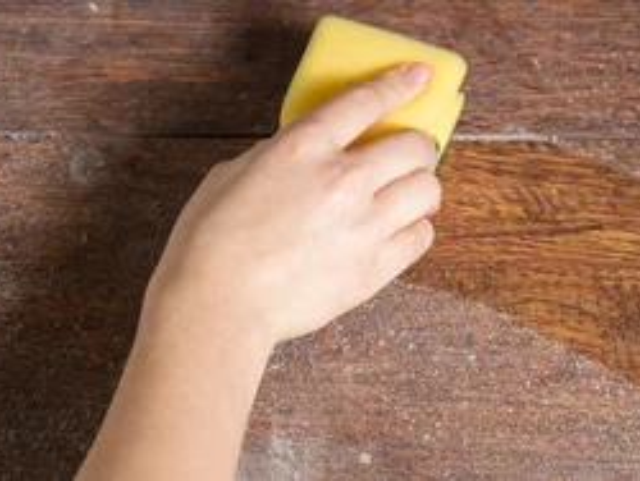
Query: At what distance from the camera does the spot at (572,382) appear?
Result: 0.657 m
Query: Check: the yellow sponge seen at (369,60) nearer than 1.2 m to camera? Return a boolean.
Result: true
